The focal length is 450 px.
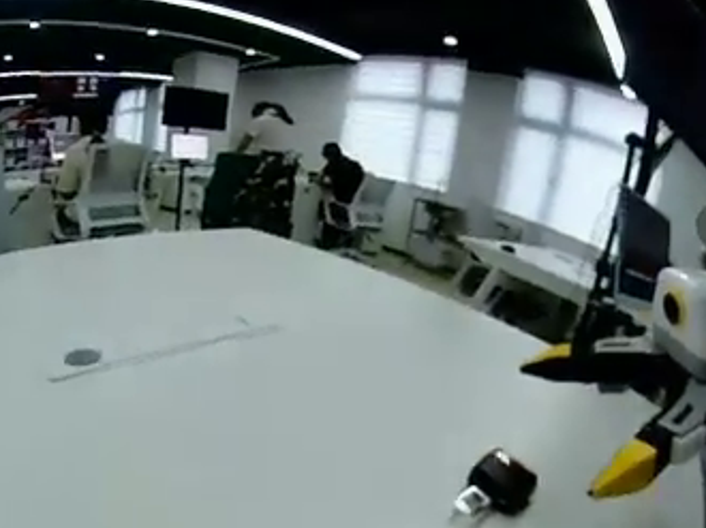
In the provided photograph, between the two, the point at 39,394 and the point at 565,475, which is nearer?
the point at 39,394

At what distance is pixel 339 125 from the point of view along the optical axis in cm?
484.6

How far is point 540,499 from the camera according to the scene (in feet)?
1.08

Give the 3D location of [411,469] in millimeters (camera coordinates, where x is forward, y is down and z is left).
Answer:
(338, 161, -52)

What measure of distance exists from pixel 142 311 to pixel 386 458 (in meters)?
0.38

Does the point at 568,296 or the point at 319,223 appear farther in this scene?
the point at 319,223

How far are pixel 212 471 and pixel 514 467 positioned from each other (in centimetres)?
23.9

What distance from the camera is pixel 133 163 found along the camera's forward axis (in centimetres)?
250.5

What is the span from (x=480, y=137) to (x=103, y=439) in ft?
13.37

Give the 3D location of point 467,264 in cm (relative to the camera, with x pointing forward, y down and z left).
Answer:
(228.5, -2.2, -58.4)

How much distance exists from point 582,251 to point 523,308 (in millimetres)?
1578

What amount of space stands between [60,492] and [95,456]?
0.05 metres

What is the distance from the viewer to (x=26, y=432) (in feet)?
0.89

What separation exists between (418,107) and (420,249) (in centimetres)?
143.2

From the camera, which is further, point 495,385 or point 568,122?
point 568,122

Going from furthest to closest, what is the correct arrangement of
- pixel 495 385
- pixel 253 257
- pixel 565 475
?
pixel 253 257
pixel 495 385
pixel 565 475

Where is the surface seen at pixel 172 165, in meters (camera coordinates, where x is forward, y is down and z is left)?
(3.790, -0.952, 1.539)

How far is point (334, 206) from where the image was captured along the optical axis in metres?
3.52

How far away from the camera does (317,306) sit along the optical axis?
0.69m

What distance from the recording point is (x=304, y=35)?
448.5 cm

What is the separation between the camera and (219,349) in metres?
0.48

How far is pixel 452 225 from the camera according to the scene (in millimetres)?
3945

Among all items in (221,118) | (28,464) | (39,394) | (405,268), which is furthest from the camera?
(405,268)
